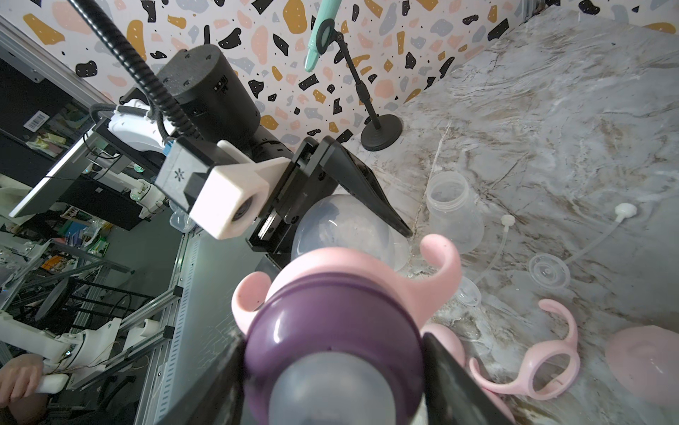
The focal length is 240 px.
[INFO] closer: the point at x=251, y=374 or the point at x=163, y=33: The point at x=251, y=374
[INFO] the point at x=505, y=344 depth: 317 mm
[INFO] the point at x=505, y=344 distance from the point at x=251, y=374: 369 mm
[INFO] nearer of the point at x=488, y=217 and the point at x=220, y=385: The point at x=220, y=385
